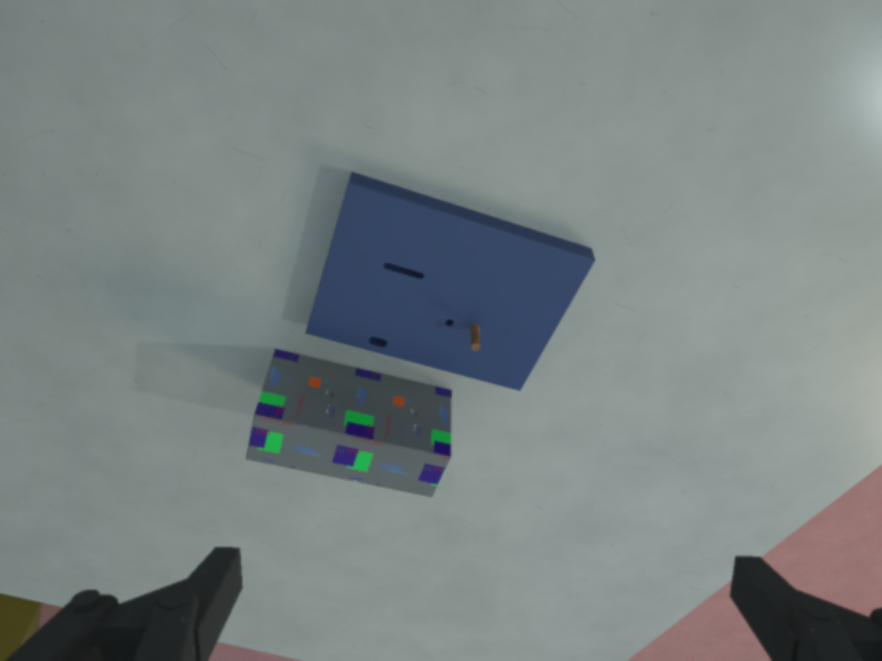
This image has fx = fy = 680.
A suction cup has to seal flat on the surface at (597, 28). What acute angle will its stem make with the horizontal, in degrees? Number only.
90
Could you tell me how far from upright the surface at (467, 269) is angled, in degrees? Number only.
90
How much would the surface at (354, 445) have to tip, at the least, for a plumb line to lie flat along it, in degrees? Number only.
89
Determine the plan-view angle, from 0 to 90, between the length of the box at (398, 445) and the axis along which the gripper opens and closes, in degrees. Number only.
16
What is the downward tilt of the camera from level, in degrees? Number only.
52
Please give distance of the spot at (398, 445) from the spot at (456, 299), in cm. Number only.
9
